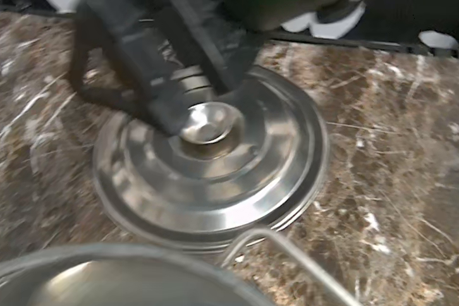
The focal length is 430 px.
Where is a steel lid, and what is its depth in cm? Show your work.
Position in the image: (236, 175)
Endpoints: (103, 204), (325, 127)
Apparent span = sqrt((325 - 103)^2 + (204 - 127)^2) = 235 px
True span: about 25.6 cm
Distance = focal length * true span / apparent span = 430 * 25.6 / 235 = 46.8 cm
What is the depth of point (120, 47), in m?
0.175
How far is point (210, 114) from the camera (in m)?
0.470
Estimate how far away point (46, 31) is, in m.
0.626
